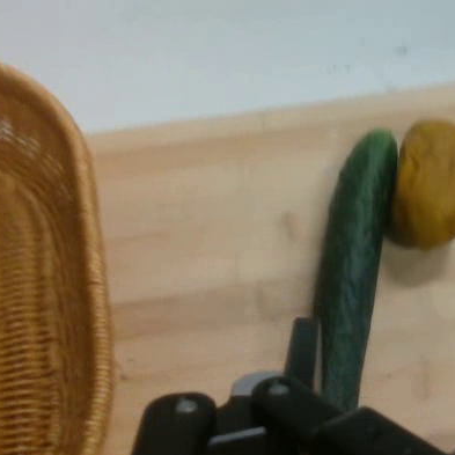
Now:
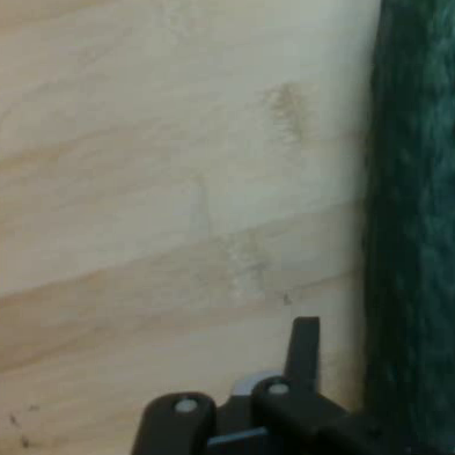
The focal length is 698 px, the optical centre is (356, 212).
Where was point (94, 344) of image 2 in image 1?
[168, 331]
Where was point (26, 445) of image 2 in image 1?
[123, 378]
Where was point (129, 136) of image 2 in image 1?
[202, 230]
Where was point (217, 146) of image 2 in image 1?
[247, 239]
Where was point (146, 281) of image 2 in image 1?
[200, 303]
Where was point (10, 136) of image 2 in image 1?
[142, 225]
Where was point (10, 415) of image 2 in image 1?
[118, 362]
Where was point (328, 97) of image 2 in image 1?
[308, 221]
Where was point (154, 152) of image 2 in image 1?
[214, 239]
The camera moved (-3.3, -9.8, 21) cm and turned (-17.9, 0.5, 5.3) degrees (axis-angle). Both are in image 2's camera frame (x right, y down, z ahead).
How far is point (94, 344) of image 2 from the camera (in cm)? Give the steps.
In image 1: (168, 331)
Lens distortion: small
With the camera's turn undone = (168, 331) rotated by (17.9, -0.5, -5.3) degrees = (165, 129)
Disparity in y = 129 − 344 = -215 px
Pixels from centre = 129 − 212 = -83 px
Depth = (focal length × move down − pixels from centre × move ahead) ÷ disparity = (698 × (-9.8) − (-83) × 21) ÷ (-215) = (-6840.4 − (-1743)) ÷ (-215) = -5097.4 ÷ (-215) = 23.7 cm
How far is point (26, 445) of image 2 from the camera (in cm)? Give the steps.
In image 1: (123, 378)
Lens distortion: small
With the camera's turn undone = (123, 378) rotated by (17.9, -0.5, -5.3) degrees = (129, 178)
Disparity in y = 178 − 445 = -267 px
Pixels from centre = 178 − 212 = -34 px
Depth = (focal length × move down − pixels from centre × move ahead) ÷ disparity = (698 × (-9.8) − (-34) × 21) ÷ (-267) = (-6840.4 − (-714)) ÷ (-267) = -6126.4 ÷ (-267) = 22.9 cm
